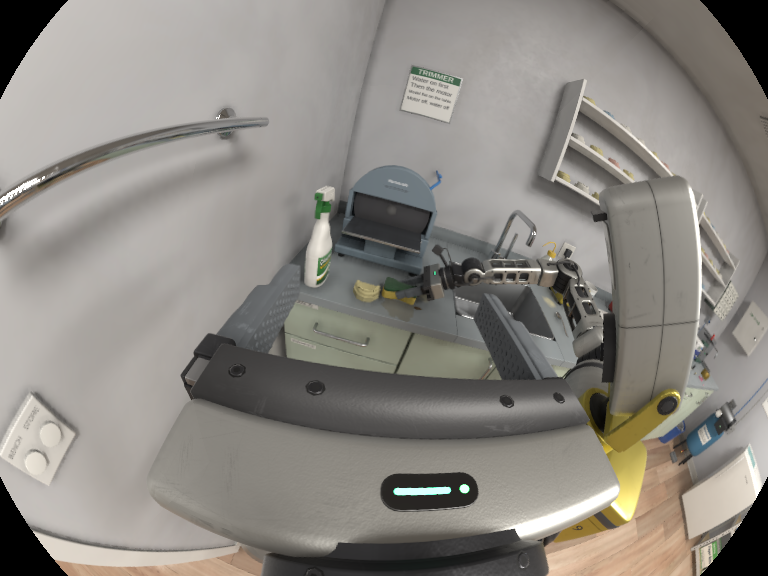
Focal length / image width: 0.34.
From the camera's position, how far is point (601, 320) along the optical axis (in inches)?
17.77

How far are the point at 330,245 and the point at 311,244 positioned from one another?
6.3cm

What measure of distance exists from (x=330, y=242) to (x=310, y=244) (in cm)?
6.4

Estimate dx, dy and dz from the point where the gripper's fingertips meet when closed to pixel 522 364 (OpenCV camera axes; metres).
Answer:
(0.056, 0.030, -0.054)

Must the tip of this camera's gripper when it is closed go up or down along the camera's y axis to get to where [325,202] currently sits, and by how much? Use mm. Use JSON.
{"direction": "up", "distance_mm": 209}

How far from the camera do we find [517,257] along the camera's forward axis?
3.747ft

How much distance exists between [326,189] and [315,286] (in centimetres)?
26.2

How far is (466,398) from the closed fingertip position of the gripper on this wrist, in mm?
97

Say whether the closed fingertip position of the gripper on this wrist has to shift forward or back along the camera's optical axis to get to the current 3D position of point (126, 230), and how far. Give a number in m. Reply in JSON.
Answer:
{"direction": "forward", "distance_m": 0.032}

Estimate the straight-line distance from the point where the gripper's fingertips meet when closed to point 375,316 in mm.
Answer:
523

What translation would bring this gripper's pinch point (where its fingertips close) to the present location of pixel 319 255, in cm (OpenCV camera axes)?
(-16.7, -8.5, 47.8)

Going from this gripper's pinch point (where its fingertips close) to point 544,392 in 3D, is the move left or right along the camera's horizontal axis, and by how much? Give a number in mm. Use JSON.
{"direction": "right", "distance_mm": 44}

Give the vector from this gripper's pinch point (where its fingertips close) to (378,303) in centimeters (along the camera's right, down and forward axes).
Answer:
(-2.0, 3.9, 54.9)

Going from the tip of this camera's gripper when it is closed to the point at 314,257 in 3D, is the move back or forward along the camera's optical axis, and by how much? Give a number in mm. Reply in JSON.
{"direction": "forward", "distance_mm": 477}

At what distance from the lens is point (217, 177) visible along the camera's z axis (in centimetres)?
32.6

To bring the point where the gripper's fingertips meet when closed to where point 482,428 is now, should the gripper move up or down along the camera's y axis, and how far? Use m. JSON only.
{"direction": "down", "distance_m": 0.030}

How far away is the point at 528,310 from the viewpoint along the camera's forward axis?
3.197 ft

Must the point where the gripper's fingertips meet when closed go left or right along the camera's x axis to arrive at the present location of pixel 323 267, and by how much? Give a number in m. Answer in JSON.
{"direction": "left", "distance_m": 0.165}

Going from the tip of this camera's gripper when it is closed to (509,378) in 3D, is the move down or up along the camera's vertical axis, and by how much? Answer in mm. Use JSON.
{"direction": "down", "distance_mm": 39}

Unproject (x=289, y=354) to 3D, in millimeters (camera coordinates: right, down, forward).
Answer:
(-342, 241, 870)
